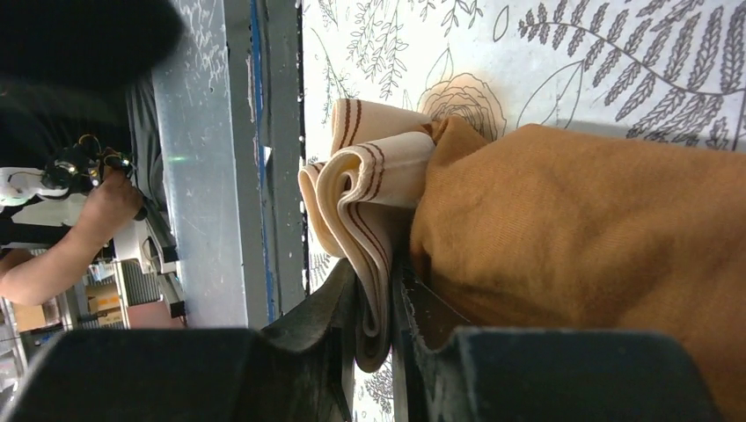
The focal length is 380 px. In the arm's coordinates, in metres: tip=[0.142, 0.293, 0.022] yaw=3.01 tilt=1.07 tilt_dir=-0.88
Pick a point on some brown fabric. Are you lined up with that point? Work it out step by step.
Brown fabric: pixel (579, 228)
Spot straight below the gripper: (407, 253)
Offset right in the image ≈ 0.076 m
Offset up in the image ≈ 0.030 m
Image right, in the arm's axes = (cos(yaw), sin(yaw)) = (cos(3.01), sin(3.01)) = (-0.991, 0.131)
Image up, in the arm's axes = (-sin(yaw), cos(yaw)) = (-0.131, -0.991)
Move = offset right * image right + offset up * image up = 0.076 * (-0.991, 0.131) + 0.030 * (-0.131, -0.991) = (-0.079, -0.020) m
New position = tip + move = (0.142, 0.293) + (-0.079, -0.020) = (0.063, 0.273) m
Distance to move = sqrt((-0.079)^2 + (-0.020)^2) = 0.081 m
Lined up (within 0.02 m)? 0.081 >= 0.02, so no
